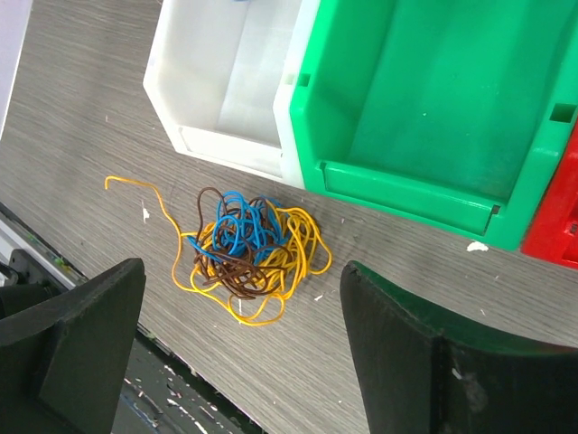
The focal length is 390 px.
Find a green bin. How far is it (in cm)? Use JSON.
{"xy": [444, 81], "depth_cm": 23.8}
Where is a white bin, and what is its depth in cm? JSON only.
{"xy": [228, 44], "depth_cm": 32.1}
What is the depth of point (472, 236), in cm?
20.1
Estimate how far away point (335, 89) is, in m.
0.22
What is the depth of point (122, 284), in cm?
12.5
